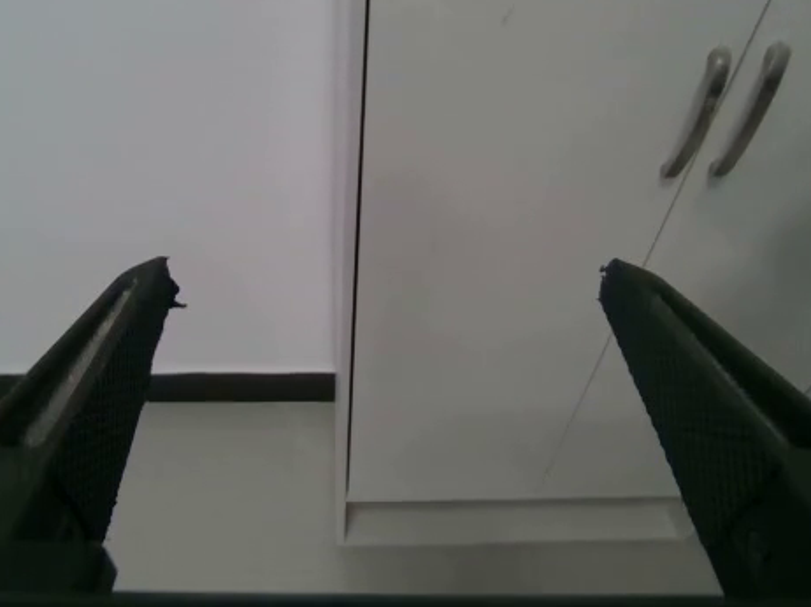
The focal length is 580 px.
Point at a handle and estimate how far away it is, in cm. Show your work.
Location: (718, 62)
Opposite edges: (673, 176), (726, 48)
Size in the image = √((726 - 673)² + (176 - 48)²) = 139 px
True size ≈ 8.0 cm
Depth = focal length × true size / size in the image = 580 × 8.0 / 139 = 33.4 cm
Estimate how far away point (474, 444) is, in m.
0.59
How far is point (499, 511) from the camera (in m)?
0.78
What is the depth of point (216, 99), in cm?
59.6
